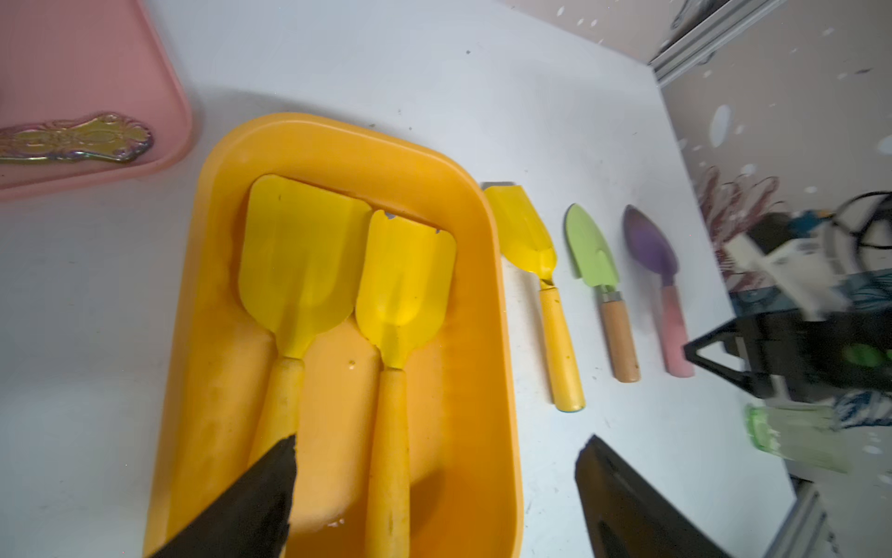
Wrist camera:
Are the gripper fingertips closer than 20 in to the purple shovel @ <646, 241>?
Yes
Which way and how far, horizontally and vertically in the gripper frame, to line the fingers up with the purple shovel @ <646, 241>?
0.260 m right, 0.058 m down
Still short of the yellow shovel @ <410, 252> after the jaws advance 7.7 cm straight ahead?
Yes
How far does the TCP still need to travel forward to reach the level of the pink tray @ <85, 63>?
Approx. 0.144 m
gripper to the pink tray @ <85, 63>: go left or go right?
Left
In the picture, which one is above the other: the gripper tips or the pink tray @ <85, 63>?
The pink tray @ <85, 63>
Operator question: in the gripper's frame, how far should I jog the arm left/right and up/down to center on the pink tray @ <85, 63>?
0.200 m left, 0.107 m up
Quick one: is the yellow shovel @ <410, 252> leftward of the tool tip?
Yes
